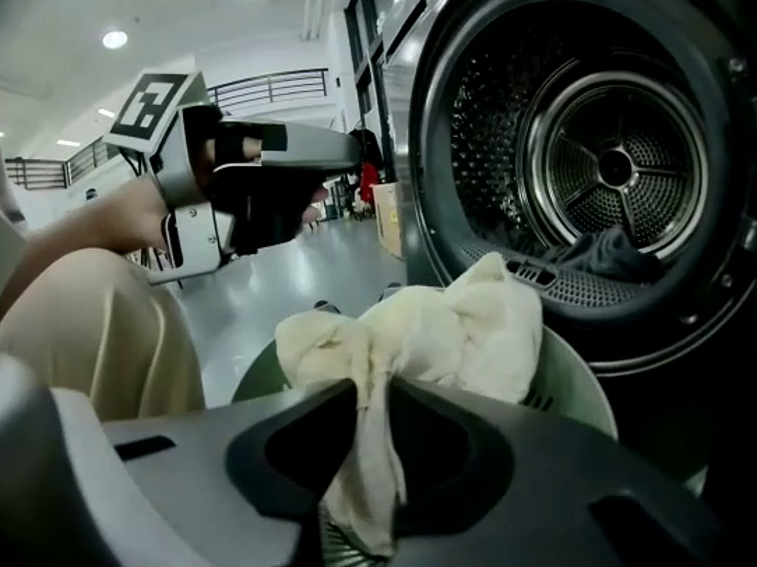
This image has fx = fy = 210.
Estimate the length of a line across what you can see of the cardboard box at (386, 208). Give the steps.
Real size ≈ 46.7 cm
Edge pixels: (385, 185), (389, 252)
Apparent size = √((389 − 385)² + (252 − 185)²) = 67 px
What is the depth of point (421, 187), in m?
0.39
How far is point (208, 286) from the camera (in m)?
1.38
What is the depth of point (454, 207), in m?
0.39
